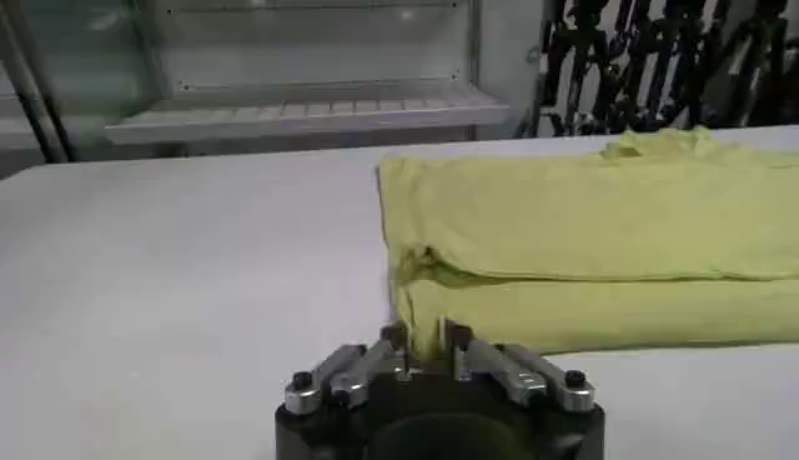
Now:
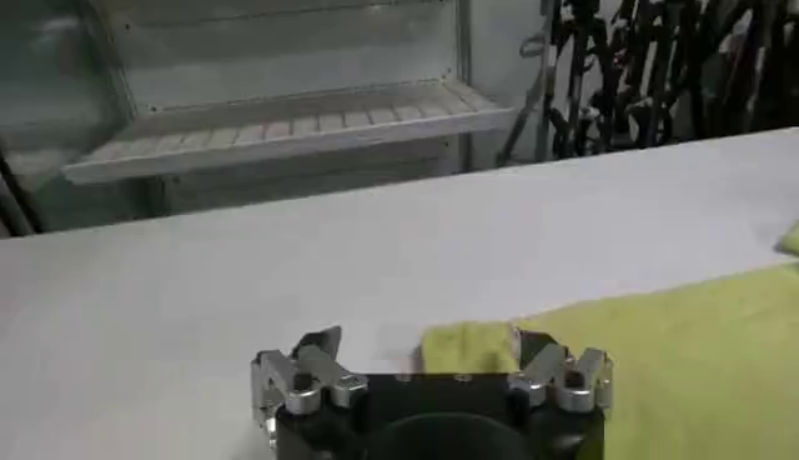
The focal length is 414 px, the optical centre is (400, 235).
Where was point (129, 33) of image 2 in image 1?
[171, 17]
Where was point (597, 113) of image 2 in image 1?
[592, 117]
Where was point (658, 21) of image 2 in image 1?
[660, 37]
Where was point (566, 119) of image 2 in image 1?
[562, 121]
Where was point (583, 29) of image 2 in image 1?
[583, 38]
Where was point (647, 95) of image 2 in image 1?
[645, 107]
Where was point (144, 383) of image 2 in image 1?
[166, 250]
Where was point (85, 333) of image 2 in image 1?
[125, 221]
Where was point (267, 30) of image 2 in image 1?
[294, 23]
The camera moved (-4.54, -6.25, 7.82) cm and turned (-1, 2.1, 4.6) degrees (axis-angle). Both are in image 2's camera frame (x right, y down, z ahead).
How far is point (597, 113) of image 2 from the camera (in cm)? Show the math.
In image 1: (592, 117)
Lens distortion: small
Without the rotation = (592, 117) rotated by (1, -2.1, -4.6) degrees = (565, 97)
Disparity in x = 565 - 597 = -32 px
Pixels from centre = 565 - 400 = 165 px
Depth = (focal length * move right - pixels from centre * move ahead) / disparity = (414 * (-4.54) - 165 * 7.82) / (-32) = (-1879.56 - 1290.3) / (-32) = -3169.86 / (-32) = 99.1 cm
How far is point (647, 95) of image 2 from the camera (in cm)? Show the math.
In image 1: (645, 107)
Lens distortion: small
Without the rotation = (645, 107) rotated by (1, -2.1, -4.6) degrees = (615, 83)
Disparity in x = 615 - 647 = -32 px
Pixels from centre = 615 - 400 = 215 px
Depth = (focal length * move right - pixels from centre * move ahead) / disparity = (414 * (-4.54) - 215 * 7.82) / (-32) = (-1879.56 - 1681.3) / (-32) = -3560.86 / (-32) = 111.3 cm
